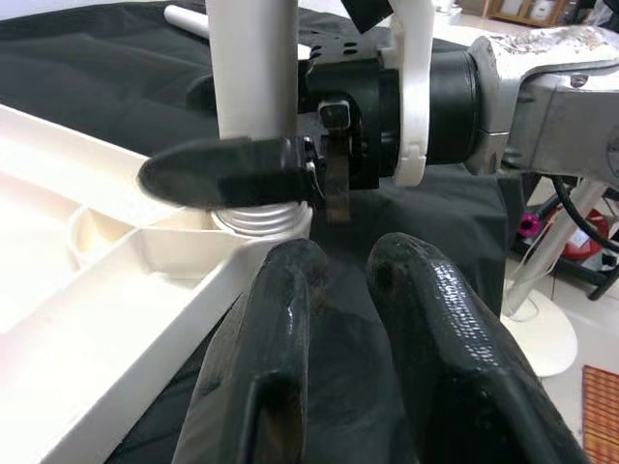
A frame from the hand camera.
the point at (87, 113) z-depth ... 0.319m
depth reading for the point at (11, 413) ... 0.145m
farthest of the point at (102, 304) and the table leg at (253, 68) ... the point at (102, 304)
the point at (434, 288) distance from viewpoint ... 0.068m
viewer distance to the point at (476, 277) ... 0.234m
the point at (224, 85) observed depth ... 0.159m
the point at (401, 38) distance from viewpoint ... 0.137m
